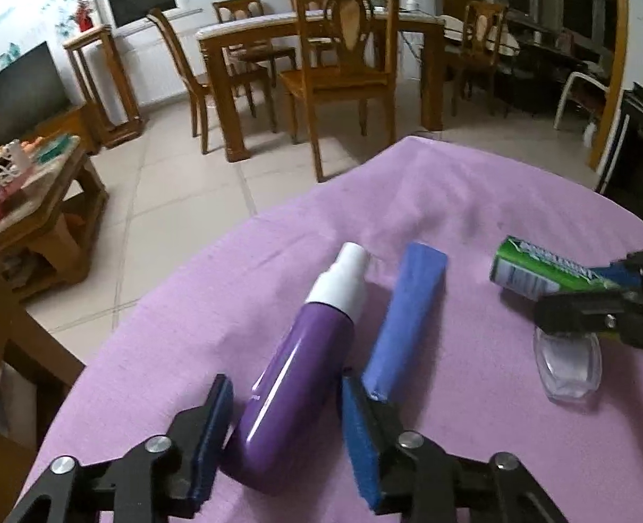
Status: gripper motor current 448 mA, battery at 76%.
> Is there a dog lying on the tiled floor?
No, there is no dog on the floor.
> Which one is more in the foreground, pixel 499,273 or pixel 270,376?
Pixel 270,376
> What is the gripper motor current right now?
The gripper motor current is 448 mA.
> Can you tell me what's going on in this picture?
Black and blue gripper jaws reach over a cloth-covered surface holding a purple bottle, a blue tube-like item, a green packet and a small clear container, with wooden furniture on a tiled floor behind.
> Tell me how far into the scene the purple tablecloth located at 510,421 sits, measured from the camera.
104 mm
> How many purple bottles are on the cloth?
Just one.
> what is distance of pixel 544,360 to the camera
110 mm
> Which is the closer of the two, the purple bottle located at 298,382 or pixel 482,63?
The purple bottle located at 298,382
